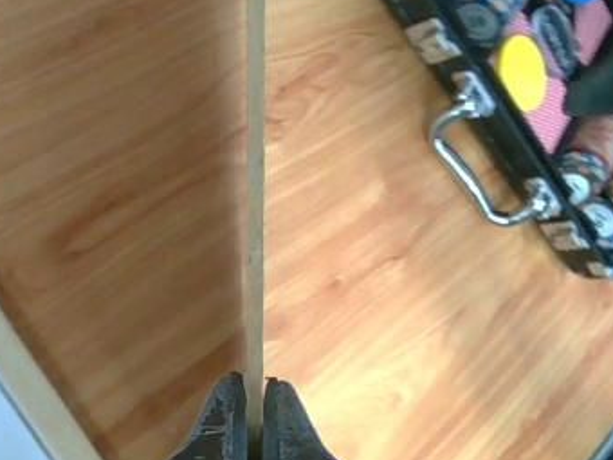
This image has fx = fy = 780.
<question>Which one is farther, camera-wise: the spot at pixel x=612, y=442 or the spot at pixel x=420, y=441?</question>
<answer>The spot at pixel x=612, y=442</answer>
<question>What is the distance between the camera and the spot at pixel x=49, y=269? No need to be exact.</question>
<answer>0.35 meters</answer>
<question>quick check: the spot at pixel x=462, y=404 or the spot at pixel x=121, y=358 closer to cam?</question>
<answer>The spot at pixel x=121, y=358</answer>
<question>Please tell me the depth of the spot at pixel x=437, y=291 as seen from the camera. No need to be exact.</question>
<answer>0.52 meters</answer>
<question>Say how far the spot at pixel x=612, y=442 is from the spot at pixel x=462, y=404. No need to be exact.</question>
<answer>0.20 meters</answer>
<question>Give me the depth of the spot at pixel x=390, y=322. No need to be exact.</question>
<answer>0.49 meters</answer>
